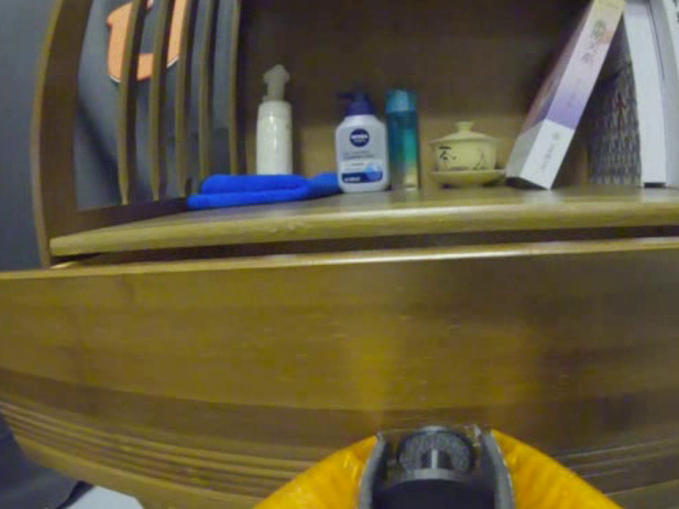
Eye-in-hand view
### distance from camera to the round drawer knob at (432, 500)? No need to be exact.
roughly 10 centimeters

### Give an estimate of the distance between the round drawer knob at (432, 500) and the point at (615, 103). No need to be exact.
roughly 44 centimeters

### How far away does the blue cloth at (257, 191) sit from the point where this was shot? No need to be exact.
roughly 42 centimeters

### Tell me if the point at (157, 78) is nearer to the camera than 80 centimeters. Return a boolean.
true

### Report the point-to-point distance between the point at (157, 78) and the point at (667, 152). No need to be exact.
roughly 49 centimeters

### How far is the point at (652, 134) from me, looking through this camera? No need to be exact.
roughly 31 centimeters

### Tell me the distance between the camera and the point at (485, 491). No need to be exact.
roughly 10 centimeters

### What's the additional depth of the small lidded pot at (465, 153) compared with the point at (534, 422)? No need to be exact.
roughly 29 centimeters

